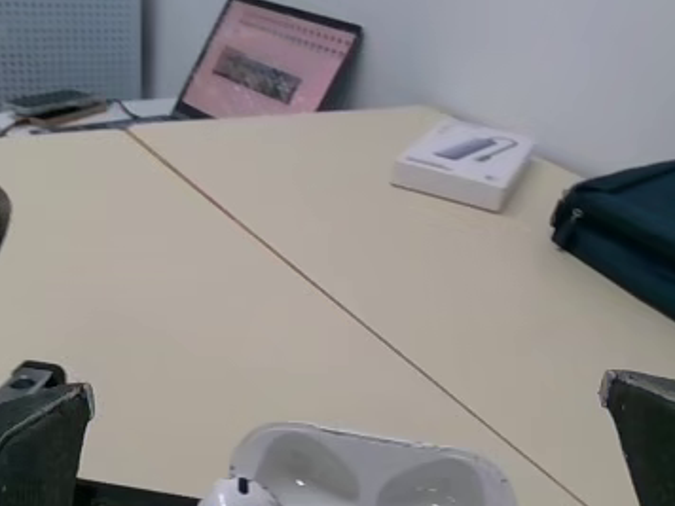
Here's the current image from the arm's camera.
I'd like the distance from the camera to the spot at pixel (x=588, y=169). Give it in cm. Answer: 76.3 cm
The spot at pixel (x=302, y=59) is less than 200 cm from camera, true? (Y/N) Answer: Y
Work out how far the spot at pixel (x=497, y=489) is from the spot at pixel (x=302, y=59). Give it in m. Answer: 0.941 m
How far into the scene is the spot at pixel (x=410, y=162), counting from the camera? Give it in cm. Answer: 66.9 cm
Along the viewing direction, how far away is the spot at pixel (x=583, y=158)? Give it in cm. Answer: 76.6 cm
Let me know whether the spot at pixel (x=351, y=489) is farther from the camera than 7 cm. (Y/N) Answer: Y
